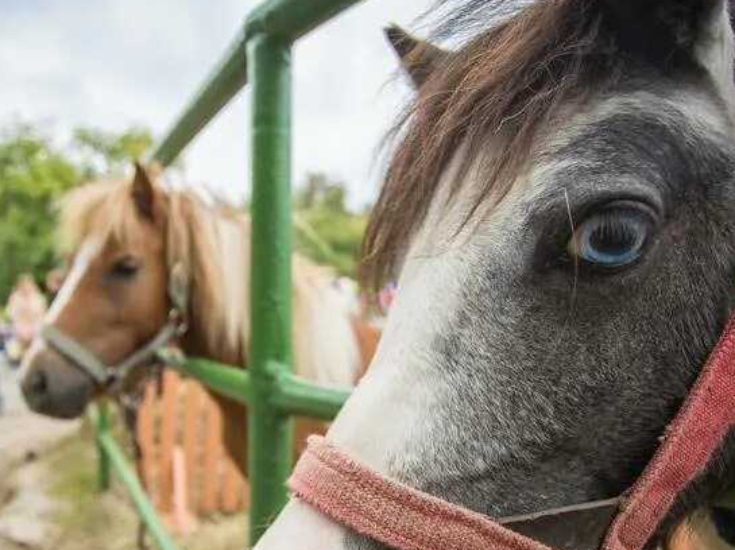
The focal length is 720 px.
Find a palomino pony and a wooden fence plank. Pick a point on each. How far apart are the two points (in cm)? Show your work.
Palomino pony: pixel (143, 299), depth ≈ 168.1 cm
Wooden fence plank: pixel (167, 438), depth ≈ 249.7 cm
Gap in the image plane ≈ 42.0 cm
Depth gap = 249.7 - 168.1 = 81.6 cm
Distance = √(gap in the image plane² + depth gap²) = √(42.0² + 81.6²) = 91.8 cm
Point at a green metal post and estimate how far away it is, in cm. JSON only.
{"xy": [267, 277], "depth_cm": 85.3}
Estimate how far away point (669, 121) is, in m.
0.610
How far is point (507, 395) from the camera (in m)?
0.601
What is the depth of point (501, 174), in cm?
63.4
